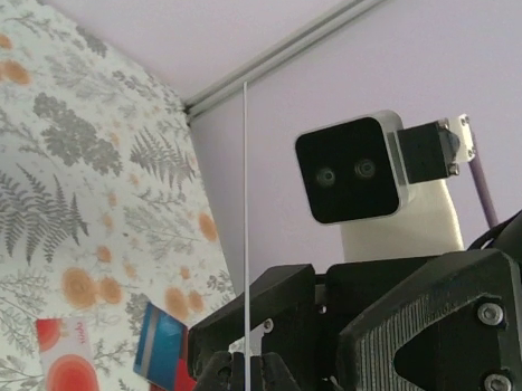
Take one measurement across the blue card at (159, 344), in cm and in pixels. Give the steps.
Physical size ≈ 7.9 cm
Endpoints: (152, 383), (165, 313)
Apparent size = √((165 - 152)² + (383 - 313)²) = 71 px
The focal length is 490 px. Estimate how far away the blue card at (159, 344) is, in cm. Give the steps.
Distance from the camera = focal length × physical size / apparent size = 490 × 7.9 / 71 = 54.5 cm
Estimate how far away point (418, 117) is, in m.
0.70
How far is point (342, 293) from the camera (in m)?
0.20
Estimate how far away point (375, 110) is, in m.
0.73
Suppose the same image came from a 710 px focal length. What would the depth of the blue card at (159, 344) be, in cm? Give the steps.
Distance from the camera = focal length × physical size / apparent size = 710 × 7.9 / 71 = 79.0 cm
